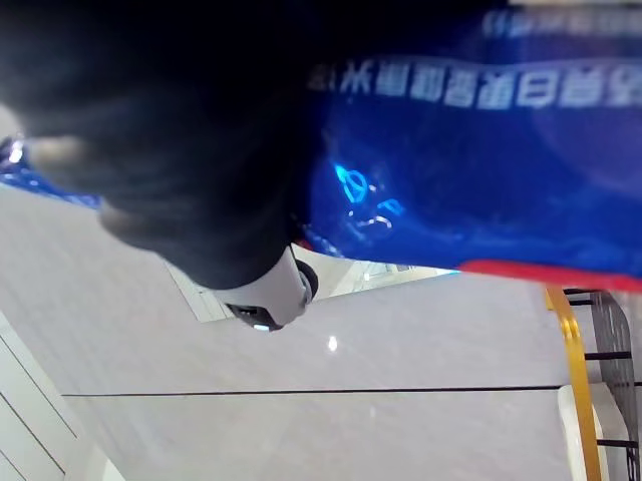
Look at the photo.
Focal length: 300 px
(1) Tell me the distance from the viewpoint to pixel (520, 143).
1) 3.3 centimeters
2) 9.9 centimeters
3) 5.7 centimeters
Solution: 3)
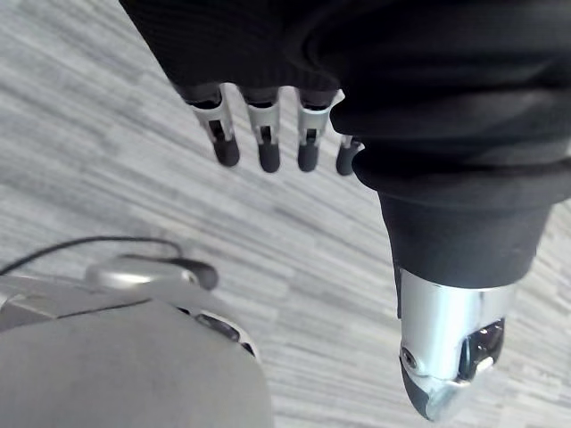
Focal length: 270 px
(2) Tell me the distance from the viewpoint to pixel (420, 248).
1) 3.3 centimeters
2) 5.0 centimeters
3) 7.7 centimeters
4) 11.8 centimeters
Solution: 3)
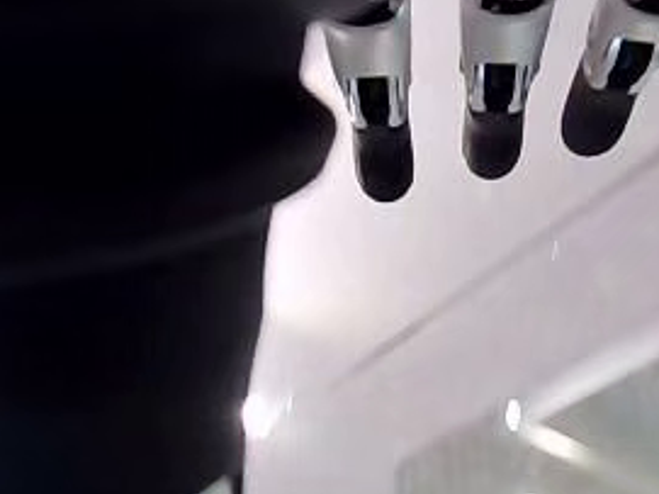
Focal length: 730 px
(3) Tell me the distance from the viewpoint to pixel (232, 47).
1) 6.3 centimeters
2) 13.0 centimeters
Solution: 1)
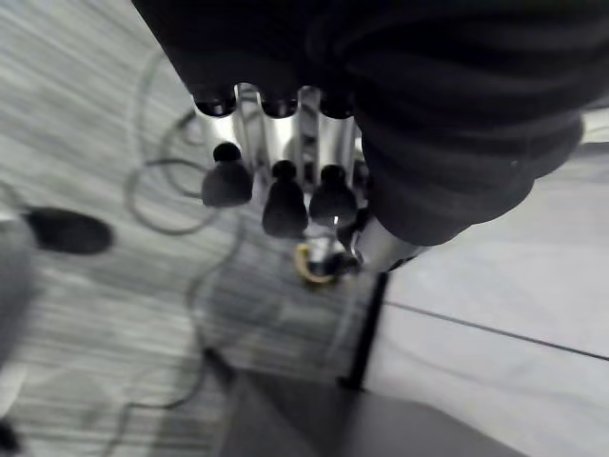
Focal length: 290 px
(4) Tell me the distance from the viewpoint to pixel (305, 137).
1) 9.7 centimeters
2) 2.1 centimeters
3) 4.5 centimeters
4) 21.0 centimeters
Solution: 1)
